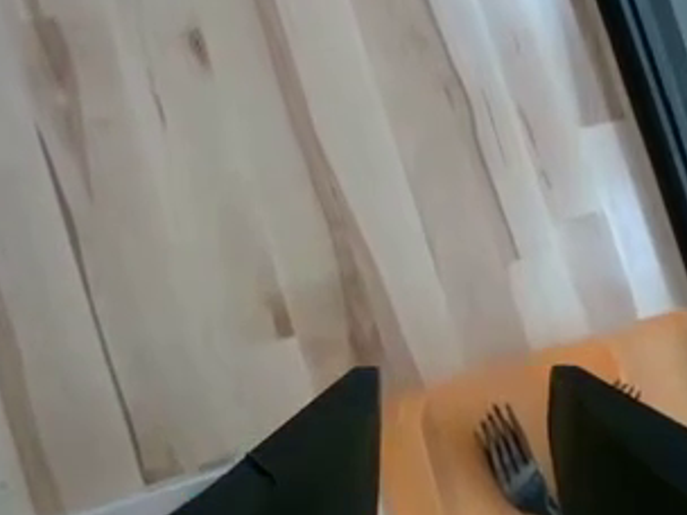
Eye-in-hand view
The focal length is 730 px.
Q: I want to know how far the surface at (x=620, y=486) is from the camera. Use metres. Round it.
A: Roughly 0.08 m from the viewpoint.
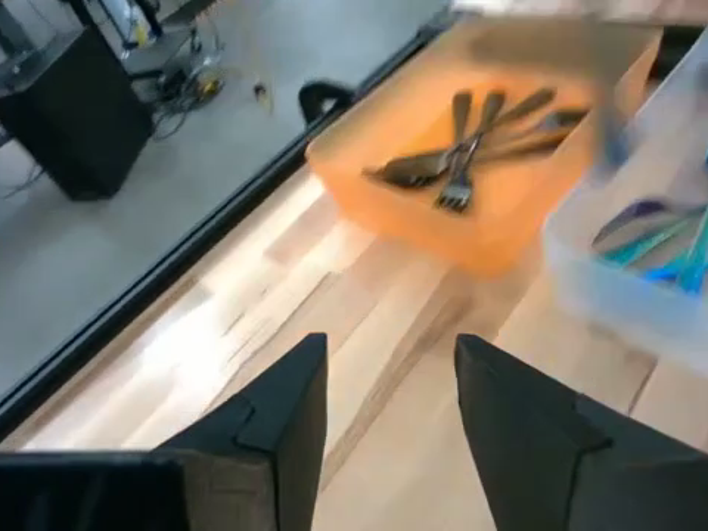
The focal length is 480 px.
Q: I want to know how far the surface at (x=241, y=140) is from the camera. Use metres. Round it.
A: Roughly 2.34 m from the viewpoint.
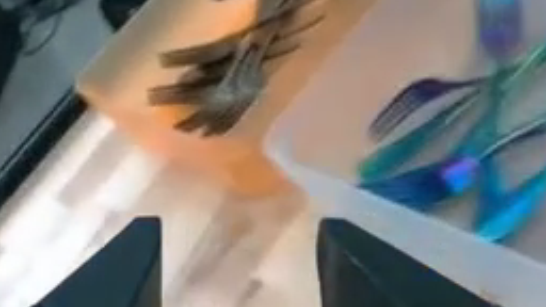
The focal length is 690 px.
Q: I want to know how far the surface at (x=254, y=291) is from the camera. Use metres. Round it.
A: Roughly 0.40 m from the viewpoint.
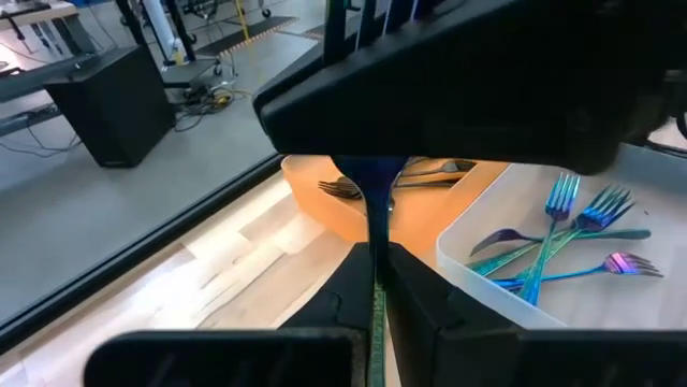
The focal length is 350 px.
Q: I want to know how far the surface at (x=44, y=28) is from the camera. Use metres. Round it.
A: Roughly 2.30 m from the viewpoint.
